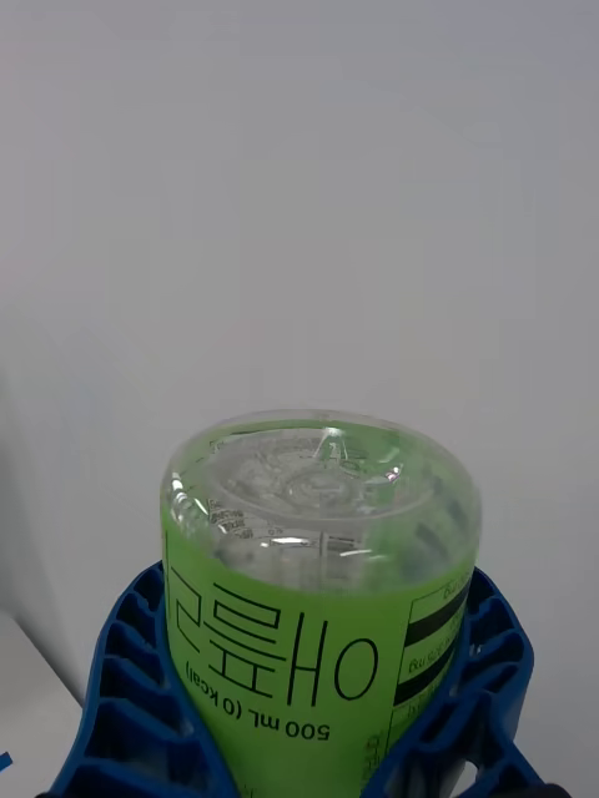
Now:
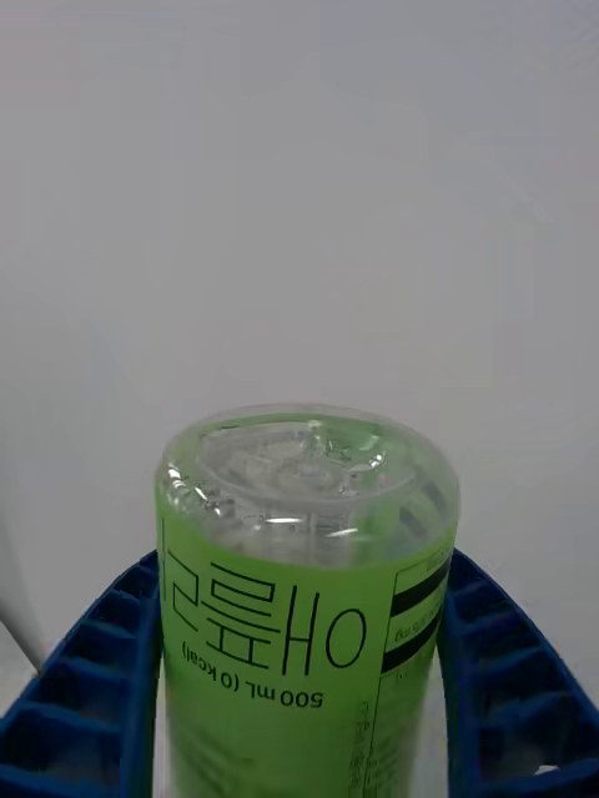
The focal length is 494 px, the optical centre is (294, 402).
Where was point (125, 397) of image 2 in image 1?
[148, 425]
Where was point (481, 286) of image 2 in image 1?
[456, 317]
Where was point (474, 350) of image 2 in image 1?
[455, 373]
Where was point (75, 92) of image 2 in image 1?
[99, 158]
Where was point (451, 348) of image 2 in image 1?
[434, 372]
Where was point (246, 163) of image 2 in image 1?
[251, 217]
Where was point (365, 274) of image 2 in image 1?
[357, 310]
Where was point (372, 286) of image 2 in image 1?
[364, 320]
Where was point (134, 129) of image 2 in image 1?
[151, 188]
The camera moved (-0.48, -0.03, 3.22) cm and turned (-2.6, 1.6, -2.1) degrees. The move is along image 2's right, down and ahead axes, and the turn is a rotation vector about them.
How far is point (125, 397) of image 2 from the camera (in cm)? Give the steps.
In image 1: (148, 425)
Lens distortion: small
Corrected for the turn = (148, 425) rotated by (2.6, -1.6, 2.1) degrees = (133, 397)
Parallax in x = 133 - 125 = 8 px, too small to triangulate
Estimated depth: about 36.9 cm
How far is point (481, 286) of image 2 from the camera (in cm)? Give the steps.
In image 1: (456, 317)
Lens distortion: small
Corrected for the turn = (456, 317) rotated by (2.6, -1.6, 2.1) degrees = (446, 300)
Parallax in x = 446 - 481 = -35 px
Pixels from centre = 446 - 294 = 152 px
Depth = (focal length * move right - pixels from centre * move ahead) / parallax = (494 * (-0.48) - 152 * 3.22) / (-35) = (-237.12 - 489.44) / (-35) = -726.56 / (-35) = 20.8 cm
